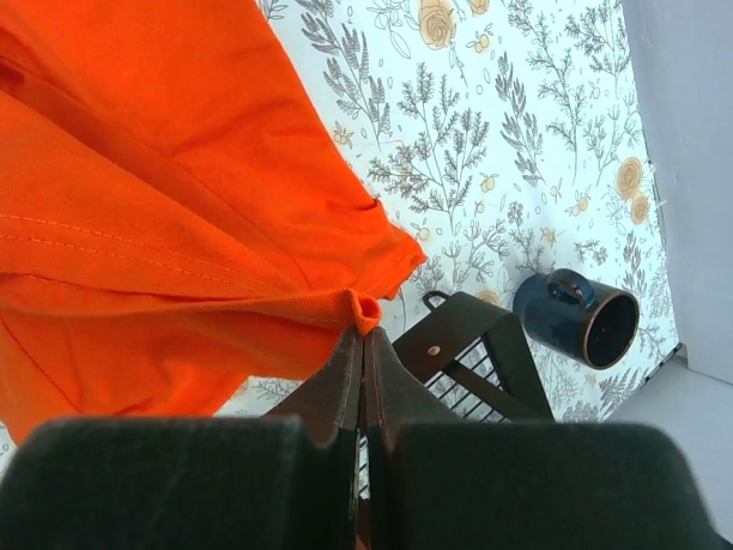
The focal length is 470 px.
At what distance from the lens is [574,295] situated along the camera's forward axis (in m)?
0.345

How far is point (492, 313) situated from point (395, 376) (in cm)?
22.3

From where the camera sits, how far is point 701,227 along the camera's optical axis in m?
0.479

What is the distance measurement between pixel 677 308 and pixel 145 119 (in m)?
0.592

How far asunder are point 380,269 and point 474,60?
0.162 m

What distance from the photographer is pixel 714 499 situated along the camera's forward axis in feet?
1.467

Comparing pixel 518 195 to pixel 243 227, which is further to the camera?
pixel 518 195

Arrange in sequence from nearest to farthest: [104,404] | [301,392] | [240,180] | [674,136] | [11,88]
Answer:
[301,392]
[11,88]
[104,404]
[240,180]
[674,136]

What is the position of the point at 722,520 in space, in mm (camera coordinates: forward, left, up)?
(425, -327, -225)

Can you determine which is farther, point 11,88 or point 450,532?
point 11,88

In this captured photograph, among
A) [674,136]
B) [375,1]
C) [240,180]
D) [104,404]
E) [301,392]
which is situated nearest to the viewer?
[301,392]

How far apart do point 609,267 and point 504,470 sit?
1.610ft

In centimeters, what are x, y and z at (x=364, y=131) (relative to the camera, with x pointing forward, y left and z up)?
(30.2, 0.1, 9.2)

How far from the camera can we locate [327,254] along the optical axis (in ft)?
0.943

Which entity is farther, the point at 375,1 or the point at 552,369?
the point at 552,369

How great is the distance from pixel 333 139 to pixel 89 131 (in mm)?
133

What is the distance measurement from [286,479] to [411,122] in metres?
0.309

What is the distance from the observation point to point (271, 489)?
32mm

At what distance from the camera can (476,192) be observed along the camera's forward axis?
1.178 feet

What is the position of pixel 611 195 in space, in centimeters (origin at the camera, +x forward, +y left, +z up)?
(43.7, -23.0, 7.4)

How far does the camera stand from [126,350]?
22.9cm

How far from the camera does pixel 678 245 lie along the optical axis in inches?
20.12

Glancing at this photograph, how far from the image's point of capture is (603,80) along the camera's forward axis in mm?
394
